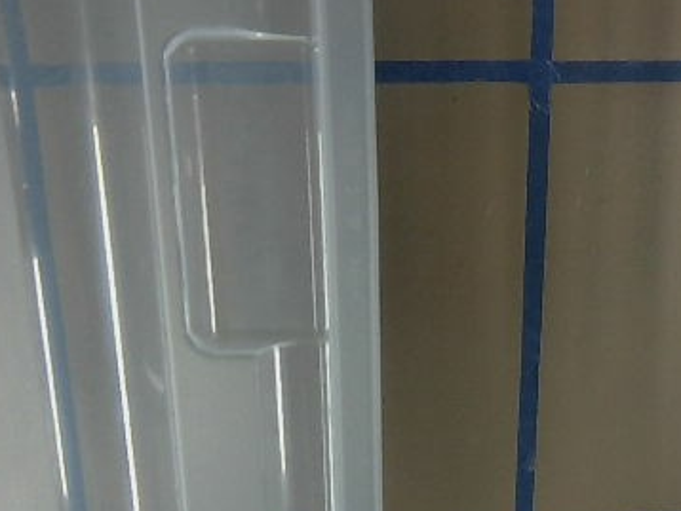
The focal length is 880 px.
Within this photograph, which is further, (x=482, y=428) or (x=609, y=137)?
(x=482, y=428)

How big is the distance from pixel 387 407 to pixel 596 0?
0.221 m

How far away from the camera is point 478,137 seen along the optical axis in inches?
16.45

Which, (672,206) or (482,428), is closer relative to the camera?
(672,206)

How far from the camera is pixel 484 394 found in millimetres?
448

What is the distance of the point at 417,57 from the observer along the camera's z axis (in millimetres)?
411

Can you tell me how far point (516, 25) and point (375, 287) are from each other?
0.203m

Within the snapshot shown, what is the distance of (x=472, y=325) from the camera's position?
440 mm

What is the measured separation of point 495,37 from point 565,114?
4.9 cm

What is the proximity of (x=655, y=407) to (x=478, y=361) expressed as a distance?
0.098m

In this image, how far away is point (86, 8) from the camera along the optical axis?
0.413 meters

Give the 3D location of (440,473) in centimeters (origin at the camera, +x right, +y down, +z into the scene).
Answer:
(5.3, 11.6, 46.0)

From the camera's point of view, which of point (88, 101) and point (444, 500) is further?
point (444, 500)

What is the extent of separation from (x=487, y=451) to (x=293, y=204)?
0.164m

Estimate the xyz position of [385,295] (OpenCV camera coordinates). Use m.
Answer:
(0.022, 0.020, 0.439)

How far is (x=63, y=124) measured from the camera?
1.395 ft

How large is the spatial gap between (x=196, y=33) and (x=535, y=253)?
0.615ft

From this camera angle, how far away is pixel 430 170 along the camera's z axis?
0.422 meters

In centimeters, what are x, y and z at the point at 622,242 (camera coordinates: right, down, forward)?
(13.9, -0.7, 42.6)

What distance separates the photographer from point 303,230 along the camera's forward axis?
43.1 cm

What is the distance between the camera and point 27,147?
428 mm
